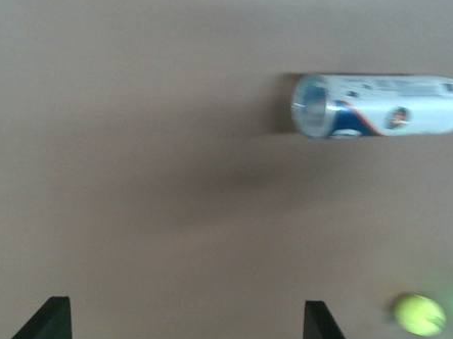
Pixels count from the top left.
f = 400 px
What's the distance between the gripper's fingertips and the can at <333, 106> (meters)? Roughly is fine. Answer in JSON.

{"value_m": 0.33}

